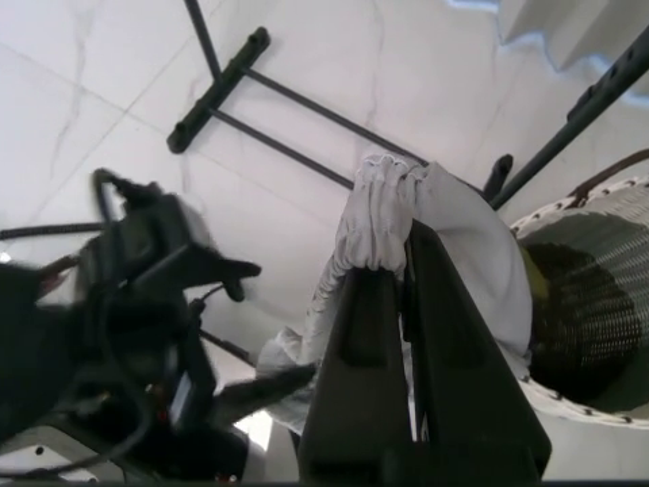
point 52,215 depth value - 100.1 cm
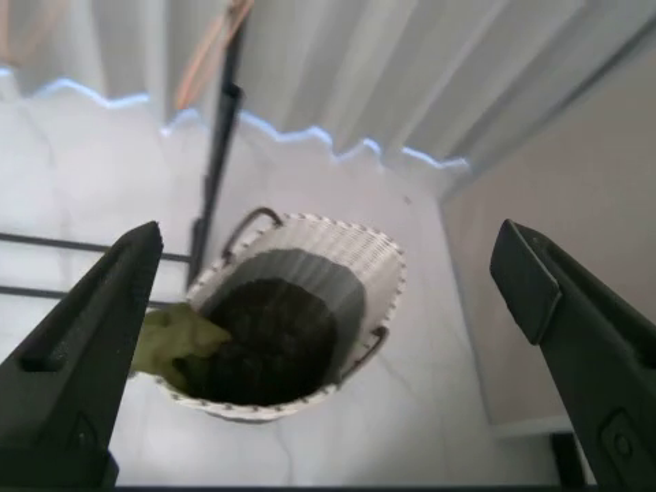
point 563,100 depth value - 139.2 cm
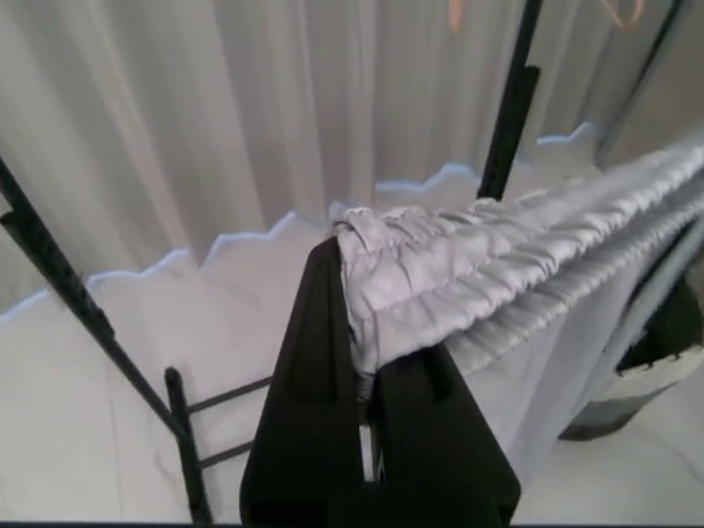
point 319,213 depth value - 151.6 cm
